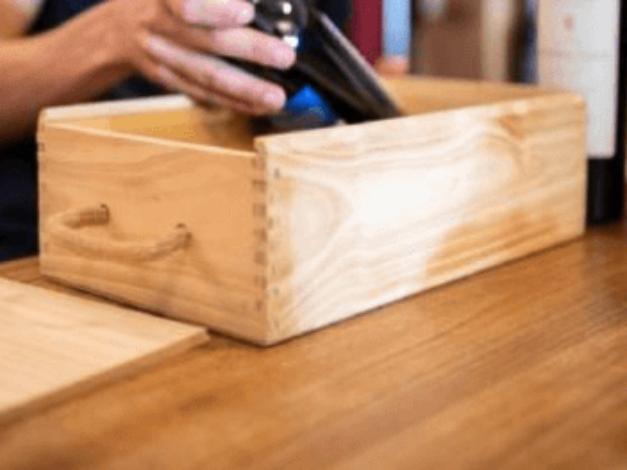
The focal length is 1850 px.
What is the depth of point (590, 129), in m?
1.49
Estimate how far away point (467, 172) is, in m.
1.31
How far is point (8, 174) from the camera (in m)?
1.76
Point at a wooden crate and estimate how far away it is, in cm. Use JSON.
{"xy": [302, 201], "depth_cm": 116.4}
